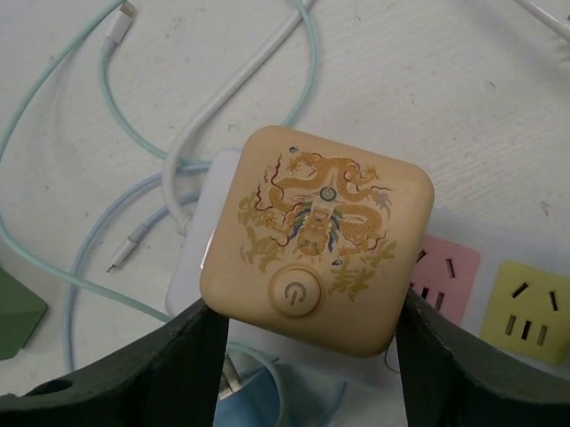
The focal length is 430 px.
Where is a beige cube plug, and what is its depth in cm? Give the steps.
Position in the image: (310, 261)
Opposite edges: (287, 335), (345, 145)
Size in pixels = sqrt((345 - 287)^2 + (335 - 145)^2) = 199 px
True size: about 5.3 cm
Depth = focal length * true size / size in pixels = 430 * 5.3 / 199 = 11.5 cm
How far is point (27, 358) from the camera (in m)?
0.217
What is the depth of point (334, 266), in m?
0.110
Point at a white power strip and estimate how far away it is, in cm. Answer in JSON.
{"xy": [522, 293], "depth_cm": 16.6}
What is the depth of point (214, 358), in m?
0.118
